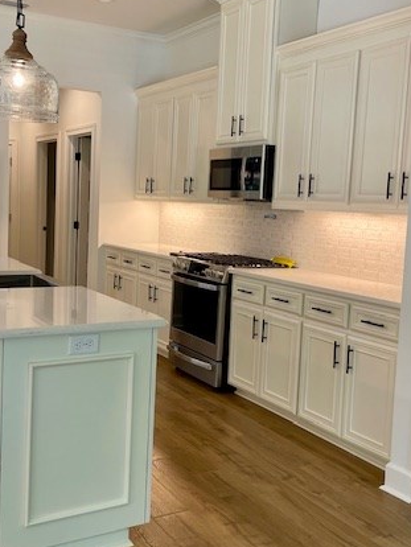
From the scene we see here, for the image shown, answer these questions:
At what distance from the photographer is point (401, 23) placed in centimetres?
337

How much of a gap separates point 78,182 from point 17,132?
1.80 m

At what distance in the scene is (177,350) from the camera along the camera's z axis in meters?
4.94

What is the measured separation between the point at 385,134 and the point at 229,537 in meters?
2.24

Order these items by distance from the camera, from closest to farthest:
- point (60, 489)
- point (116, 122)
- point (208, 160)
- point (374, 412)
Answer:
point (60, 489)
point (374, 412)
point (208, 160)
point (116, 122)

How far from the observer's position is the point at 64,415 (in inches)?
88.8

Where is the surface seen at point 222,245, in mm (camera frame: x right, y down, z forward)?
(148, -247, 5480)

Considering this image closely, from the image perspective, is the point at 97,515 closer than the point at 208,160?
Yes

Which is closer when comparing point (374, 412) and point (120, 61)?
point (374, 412)

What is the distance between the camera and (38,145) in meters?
7.96

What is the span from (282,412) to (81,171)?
4.15 meters

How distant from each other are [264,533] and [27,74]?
2.14 meters

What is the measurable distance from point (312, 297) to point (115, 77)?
3391 mm

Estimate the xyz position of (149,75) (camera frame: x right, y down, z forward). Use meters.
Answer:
(-0.54, -1.94, 6.15)

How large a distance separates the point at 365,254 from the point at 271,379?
1.00 meters

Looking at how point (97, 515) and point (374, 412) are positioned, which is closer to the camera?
point (97, 515)

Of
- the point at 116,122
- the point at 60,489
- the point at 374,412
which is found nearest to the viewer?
the point at 60,489

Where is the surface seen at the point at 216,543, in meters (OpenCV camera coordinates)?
(0.04, 1.08, 2.55)

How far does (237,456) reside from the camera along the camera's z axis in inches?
135

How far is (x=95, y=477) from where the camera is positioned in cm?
236

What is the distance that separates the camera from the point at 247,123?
14.8 ft

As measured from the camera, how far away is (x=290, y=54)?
4169 mm

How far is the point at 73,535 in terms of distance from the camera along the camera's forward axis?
2.35 metres
